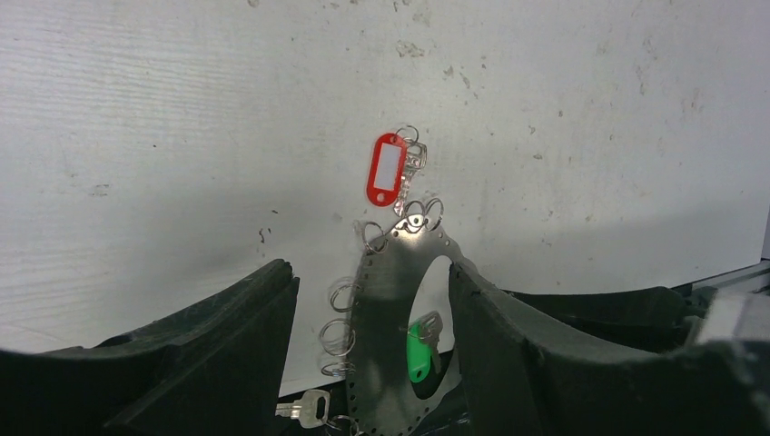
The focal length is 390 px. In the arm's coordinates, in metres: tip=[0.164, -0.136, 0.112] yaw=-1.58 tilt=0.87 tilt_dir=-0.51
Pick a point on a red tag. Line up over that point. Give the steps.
Red tag: at (388, 169)
Spot straight below the gripper: (290, 227)
Error right in the image ≈ 0.066 m
Error up in the image ≈ 0.035 m
Image right, in the arm's axes = (cos(yaw), sin(yaw)) = (cos(-1.58), sin(-1.58)) = (-0.009, -1.000)
Image up, in the arm's axes = (-sin(yaw), cos(yaw)) = (1.000, -0.009)
Move = error right · image right + error up · image up = 0.066 · (-0.009, -1.000) + 0.035 · (1.000, -0.009) = (0.034, -0.066) m
Goal = tip + move = (0.164, -0.136) + (0.034, -0.066) = (0.198, -0.202) m
Distance to move = √(0.034² + (-0.066)²) = 0.074 m
Already lined up (within 0.02 m)? 0.074 ≥ 0.02, so no
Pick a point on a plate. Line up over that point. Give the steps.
Plate: at (390, 300)
Spot straight below the gripper: (290, 227)
Error right in the image ≈ 0.072 m
Error up in the image ≈ -0.058 m
Image right, in the arm's axes = (cos(yaw), sin(yaw)) = (cos(-1.58), sin(-1.58)) = (-0.009, -1.000)
Image up, in the arm's axes = (-sin(yaw), cos(yaw)) = (1.000, -0.009)
Move = error right · image right + error up · image up = 0.072 · (-0.009, -1.000) + (-0.058) · (1.000, -0.009) = (-0.059, -0.071) m
Goal = tip + move = (0.164, -0.136) + (-0.059, -0.071) = (0.105, -0.207) m
Distance to move = √((-0.059)² + (-0.071)²) = 0.092 m
Already lined up (within 0.02 m)? 0.092 ≥ 0.02, so no
